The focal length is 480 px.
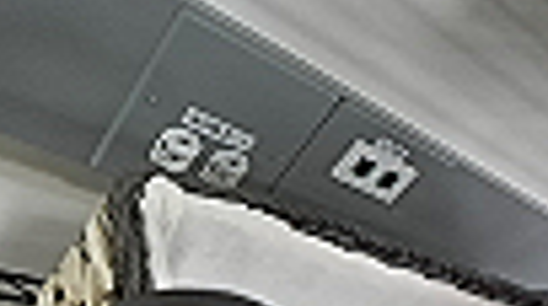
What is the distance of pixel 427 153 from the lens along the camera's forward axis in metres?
0.38

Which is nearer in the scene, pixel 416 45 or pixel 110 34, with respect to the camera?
pixel 110 34

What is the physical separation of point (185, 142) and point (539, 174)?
385mm

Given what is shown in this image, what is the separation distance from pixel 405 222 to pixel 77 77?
0.29 metres

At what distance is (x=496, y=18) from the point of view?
1.285ft

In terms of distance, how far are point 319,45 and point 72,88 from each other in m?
0.18

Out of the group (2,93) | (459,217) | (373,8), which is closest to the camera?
(2,93)

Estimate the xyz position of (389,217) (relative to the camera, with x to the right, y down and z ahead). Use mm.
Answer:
(93, 53, 413)

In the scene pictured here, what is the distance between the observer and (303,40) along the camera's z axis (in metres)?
0.34

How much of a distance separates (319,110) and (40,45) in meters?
0.18

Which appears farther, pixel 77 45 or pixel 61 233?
pixel 61 233

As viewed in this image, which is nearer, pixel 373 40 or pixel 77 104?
pixel 77 104

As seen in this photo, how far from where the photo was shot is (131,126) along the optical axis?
0.934 feet

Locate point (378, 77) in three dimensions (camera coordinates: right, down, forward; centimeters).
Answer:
(7.8, -5.8, 38.6)

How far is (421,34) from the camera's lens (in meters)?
0.38

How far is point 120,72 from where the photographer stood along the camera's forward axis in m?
0.27

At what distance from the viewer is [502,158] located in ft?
1.60

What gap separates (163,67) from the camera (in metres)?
0.27

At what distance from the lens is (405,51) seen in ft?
1.25

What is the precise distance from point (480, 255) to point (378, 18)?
26.9cm

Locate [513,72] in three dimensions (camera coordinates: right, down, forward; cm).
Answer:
(19.4, -6.6, 42.9)

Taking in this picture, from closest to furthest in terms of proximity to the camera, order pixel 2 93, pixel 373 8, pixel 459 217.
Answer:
pixel 2 93 → pixel 373 8 → pixel 459 217

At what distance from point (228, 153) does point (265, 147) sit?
0.03 m
